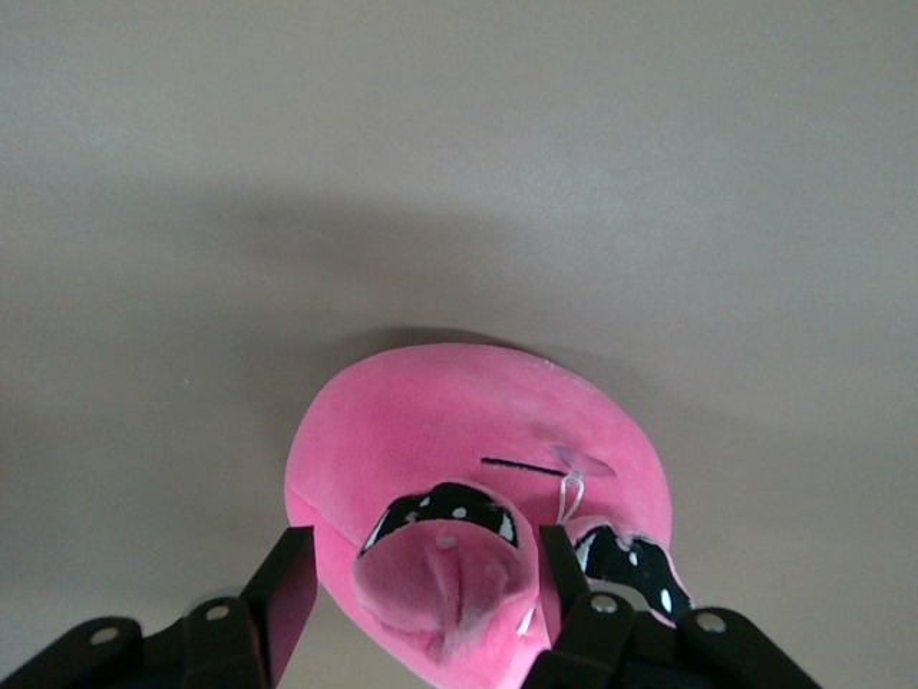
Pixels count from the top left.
In your own frame, how far and which ways do you need to move to touch the pink plush toy? Use centimeters. Answer in JSON. Count right and up and forward as positive. -> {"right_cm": 0, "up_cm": 1, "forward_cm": 5}
